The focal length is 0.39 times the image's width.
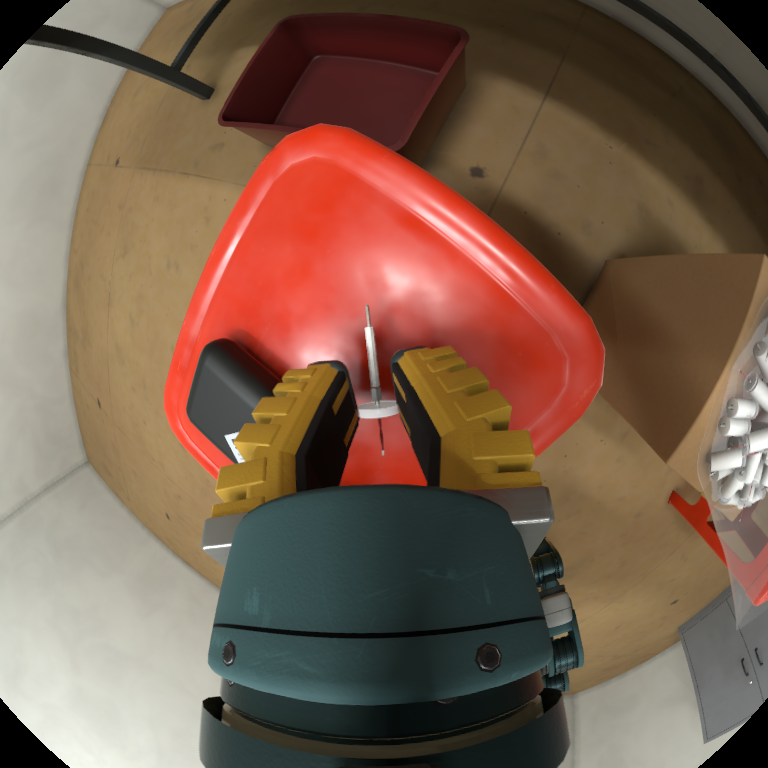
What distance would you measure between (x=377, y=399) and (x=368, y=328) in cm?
3.1

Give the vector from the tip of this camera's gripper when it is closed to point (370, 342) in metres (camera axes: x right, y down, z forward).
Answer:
(-0.002, -0.025, 0.009)

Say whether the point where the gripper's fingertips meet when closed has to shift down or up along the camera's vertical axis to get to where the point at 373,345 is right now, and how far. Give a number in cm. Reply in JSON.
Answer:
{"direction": "up", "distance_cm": 2.3}

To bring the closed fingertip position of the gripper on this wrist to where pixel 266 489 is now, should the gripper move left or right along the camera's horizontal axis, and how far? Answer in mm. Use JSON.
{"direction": "left", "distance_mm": 26}

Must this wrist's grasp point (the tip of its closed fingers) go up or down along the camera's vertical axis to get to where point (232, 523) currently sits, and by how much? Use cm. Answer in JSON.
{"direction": "down", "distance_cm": 2.5}

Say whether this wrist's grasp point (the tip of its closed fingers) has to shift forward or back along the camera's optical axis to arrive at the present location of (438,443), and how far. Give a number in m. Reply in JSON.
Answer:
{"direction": "back", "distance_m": 0.042}

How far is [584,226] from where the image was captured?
440 millimetres

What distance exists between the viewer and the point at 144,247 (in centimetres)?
69.8

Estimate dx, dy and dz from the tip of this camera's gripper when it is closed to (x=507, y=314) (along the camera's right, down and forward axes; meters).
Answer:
(0.060, -0.039, 0.007)

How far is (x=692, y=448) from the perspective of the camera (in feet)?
0.539

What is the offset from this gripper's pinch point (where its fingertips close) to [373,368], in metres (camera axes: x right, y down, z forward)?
(-0.001, -0.014, 0.010)

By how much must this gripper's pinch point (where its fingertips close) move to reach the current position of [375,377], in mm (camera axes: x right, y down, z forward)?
(0, -10, 10)

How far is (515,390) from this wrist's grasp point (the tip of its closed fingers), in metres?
0.070

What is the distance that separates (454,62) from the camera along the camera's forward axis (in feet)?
0.861

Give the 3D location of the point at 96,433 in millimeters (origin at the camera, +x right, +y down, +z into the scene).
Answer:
(-1783, 307, 1224)

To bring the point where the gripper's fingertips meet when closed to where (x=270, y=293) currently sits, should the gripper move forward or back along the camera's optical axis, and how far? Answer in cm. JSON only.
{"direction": "forward", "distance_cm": 3.1}

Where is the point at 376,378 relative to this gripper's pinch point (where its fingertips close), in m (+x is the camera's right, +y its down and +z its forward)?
(0.001, -0.009, 0.010)

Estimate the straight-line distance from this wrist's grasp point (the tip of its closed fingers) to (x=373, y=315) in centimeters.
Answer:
4.6
